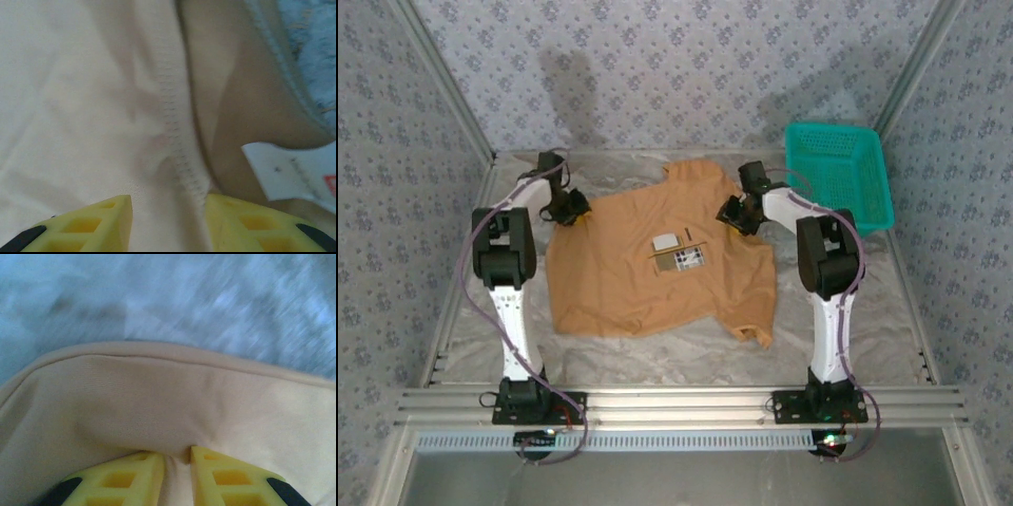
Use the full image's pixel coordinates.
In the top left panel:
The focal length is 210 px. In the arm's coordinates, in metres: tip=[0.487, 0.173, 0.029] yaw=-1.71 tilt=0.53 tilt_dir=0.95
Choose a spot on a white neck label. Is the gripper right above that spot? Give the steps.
White neck label: pixel (289, 171)
Where the gripper would land: (178, 195)
Error right in the image ~ 0.046 m
Error up in the image ~ 0.021 m
Image right, in the arm's axes = (cos(yaw), sin(yaw)) = (cos(-1.71), sin(-1.71)) = (-0.139, -0.990)
Image up, in the arm's axes = (-sin(yaw), cos(yaw)) = (0.990, -0.139)
Move = error right * image right + error up * image up = 0.046 * (-0.139, -0.990) + 0.021 * (0.990, -0.139) = (0.014, -0.048) m
Target = tip + move = (0.487, 0.173) + (0.014, -0.048) = (0.501, 0.125) m
Distance to move = sqrt(0.014**2 + (-0.048)**2) = 0.050 m
Lined up (within 0.02 m)? 0.050 >= 0.02, so no
